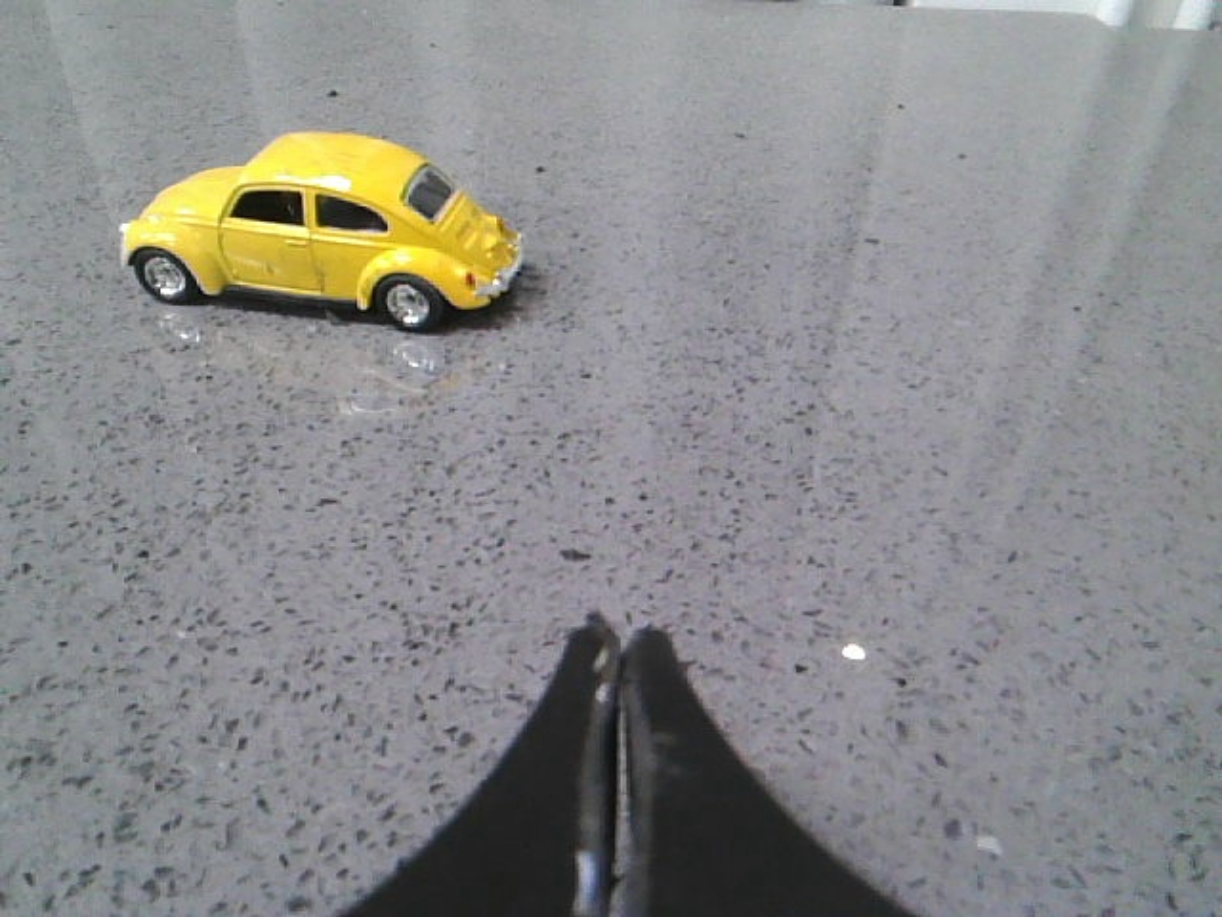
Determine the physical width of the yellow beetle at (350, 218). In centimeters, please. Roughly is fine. 5 cm.
